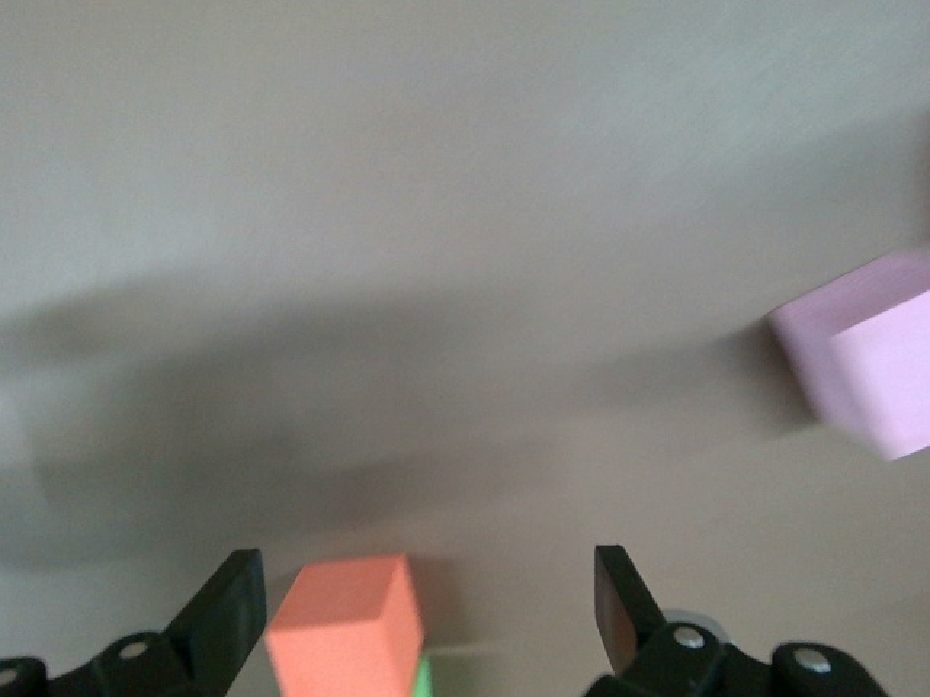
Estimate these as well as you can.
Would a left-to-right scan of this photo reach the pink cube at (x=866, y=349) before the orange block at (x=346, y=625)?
no
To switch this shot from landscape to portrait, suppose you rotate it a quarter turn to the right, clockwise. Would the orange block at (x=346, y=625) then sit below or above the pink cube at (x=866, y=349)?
above
